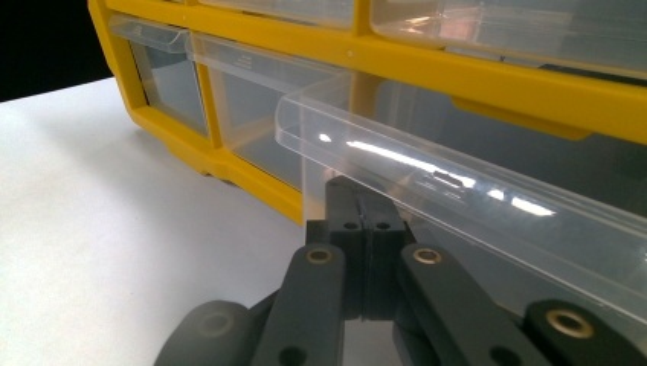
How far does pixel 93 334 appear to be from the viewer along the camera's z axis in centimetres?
15.2

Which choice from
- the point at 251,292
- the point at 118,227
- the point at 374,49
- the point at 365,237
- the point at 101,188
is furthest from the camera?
the point at 101,188

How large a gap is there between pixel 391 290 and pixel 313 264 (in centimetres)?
2.3

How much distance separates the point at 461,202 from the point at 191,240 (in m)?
0.174

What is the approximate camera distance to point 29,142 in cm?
30.0

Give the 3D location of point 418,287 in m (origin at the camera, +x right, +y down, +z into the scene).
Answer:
(0.017, 0.019, 0.060)

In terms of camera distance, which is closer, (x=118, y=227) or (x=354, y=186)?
(x=354, y=186)

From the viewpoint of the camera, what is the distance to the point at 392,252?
7.7cm

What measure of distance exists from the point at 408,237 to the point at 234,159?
0.174 meters

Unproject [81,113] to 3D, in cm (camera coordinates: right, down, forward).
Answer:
(-25.8, -7.4, 35.2)

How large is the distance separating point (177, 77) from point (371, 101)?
0.180 metres

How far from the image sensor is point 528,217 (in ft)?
0.203

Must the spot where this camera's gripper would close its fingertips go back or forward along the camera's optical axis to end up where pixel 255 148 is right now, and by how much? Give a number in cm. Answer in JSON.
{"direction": "forward", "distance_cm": 10.3}

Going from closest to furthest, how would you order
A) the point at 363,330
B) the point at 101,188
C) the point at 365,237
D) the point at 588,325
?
the point at 588,325
the point at 365,237
the point at 363,330
the point at 101,188

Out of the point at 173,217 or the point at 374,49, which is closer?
the point at 374,49

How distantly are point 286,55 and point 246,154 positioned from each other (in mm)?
92

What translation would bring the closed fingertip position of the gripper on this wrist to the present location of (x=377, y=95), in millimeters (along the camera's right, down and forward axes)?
(11, -38, 8)

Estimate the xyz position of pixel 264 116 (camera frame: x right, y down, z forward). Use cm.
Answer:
(-3.4, -3.9, 19.5)

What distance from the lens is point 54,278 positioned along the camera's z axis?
0.582 ft

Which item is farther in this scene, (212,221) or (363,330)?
(212,221)

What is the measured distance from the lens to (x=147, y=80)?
286mm

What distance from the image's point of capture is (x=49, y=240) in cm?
20.0

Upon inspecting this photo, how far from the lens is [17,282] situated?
175 mm

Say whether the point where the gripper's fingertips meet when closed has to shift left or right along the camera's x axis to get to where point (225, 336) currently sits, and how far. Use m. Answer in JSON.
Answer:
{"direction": "left", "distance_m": 0.024}

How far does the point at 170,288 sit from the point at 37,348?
0.057 meters

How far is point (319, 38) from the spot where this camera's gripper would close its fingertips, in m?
0.068

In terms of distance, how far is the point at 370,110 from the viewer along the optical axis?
0.121 m
